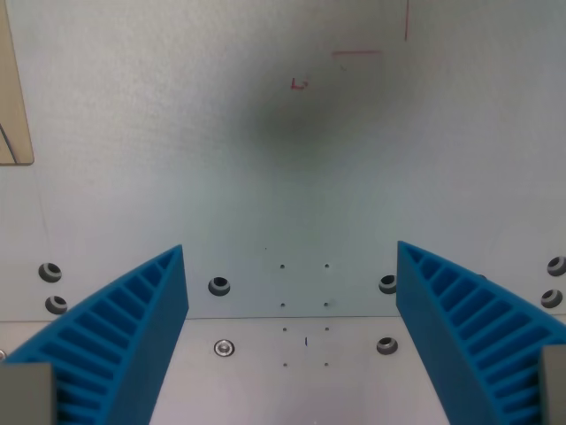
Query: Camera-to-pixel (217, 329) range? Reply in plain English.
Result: The camera is 464 millimetres from pixel (217, 329).
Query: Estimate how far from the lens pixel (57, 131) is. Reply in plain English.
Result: It's roughly 390 millimetres from the lens.
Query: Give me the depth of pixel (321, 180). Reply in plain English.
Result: Roughly 408 millimetres from the viewpoint.
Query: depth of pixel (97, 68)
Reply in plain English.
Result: The depth is 371 millimetres.
